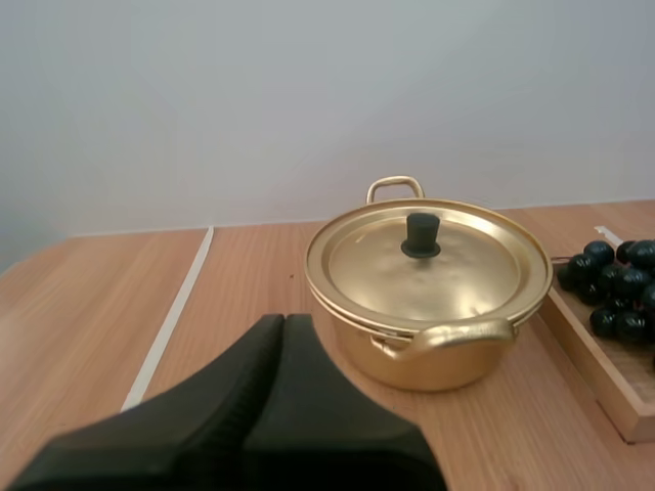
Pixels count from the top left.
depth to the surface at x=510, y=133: 18.0 inches
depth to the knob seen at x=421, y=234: 10.9 inches
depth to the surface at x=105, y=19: 15.1 inches
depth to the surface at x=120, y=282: 16.3 inches
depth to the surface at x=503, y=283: 10.2 inches
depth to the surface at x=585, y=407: 10.1 inches
